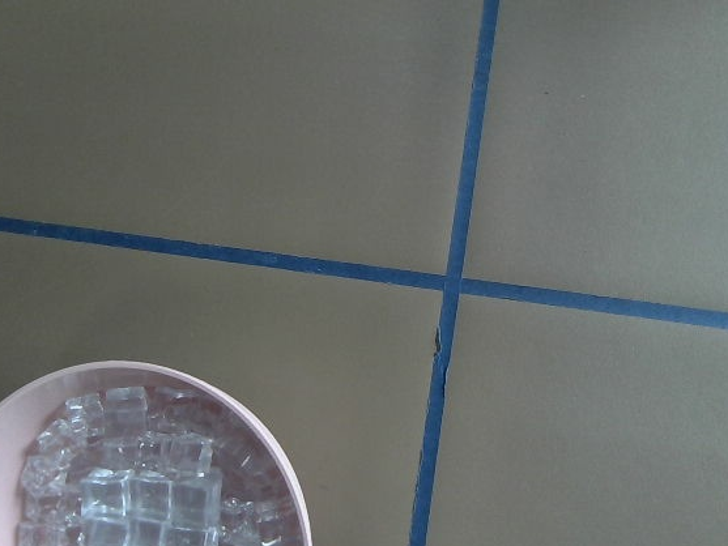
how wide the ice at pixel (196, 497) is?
1.0 inches
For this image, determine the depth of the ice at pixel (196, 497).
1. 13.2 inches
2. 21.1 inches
1.
